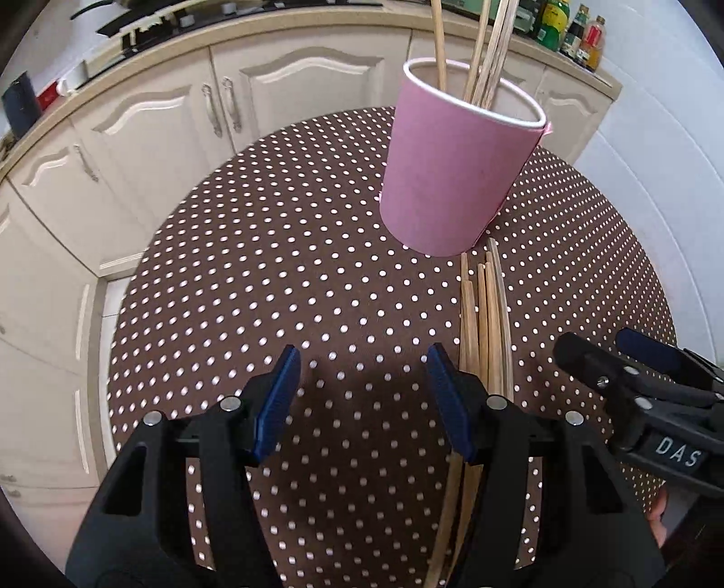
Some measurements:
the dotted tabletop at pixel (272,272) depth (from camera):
6.6 in
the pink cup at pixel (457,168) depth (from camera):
4.7 in
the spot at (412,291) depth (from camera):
6.7 in
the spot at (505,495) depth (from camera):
1.6 in
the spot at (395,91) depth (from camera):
20.4 in
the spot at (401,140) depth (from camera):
5.2 in
